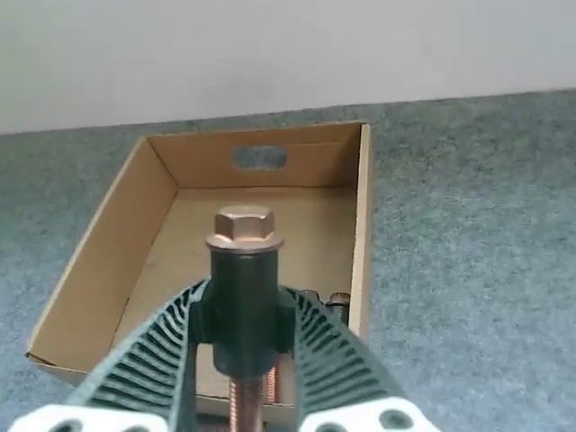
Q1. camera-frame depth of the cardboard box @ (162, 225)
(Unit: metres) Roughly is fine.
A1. around 0.38 m

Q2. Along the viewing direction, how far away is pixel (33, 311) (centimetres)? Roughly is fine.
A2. around 36 cm

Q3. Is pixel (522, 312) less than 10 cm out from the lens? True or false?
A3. false

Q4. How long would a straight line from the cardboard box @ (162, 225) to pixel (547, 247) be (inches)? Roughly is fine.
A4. around 12 in

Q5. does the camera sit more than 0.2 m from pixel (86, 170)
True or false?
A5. true

